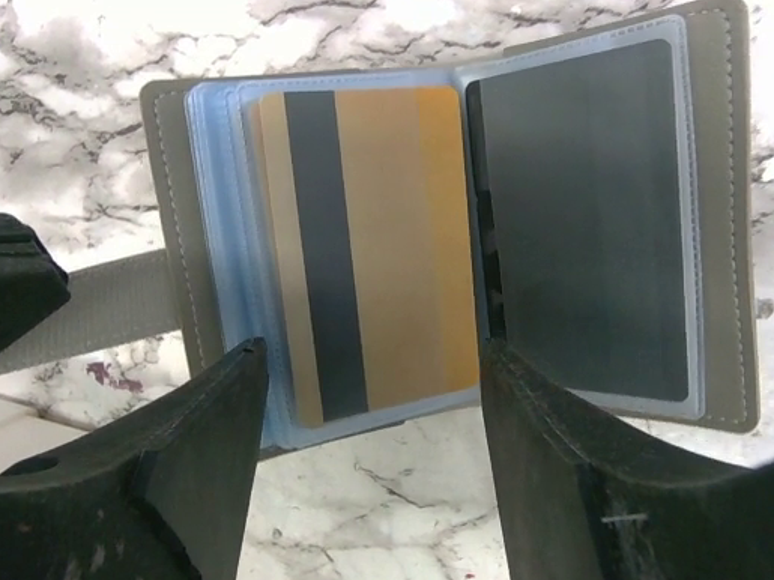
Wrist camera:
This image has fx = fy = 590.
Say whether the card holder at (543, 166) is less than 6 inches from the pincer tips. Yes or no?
yes
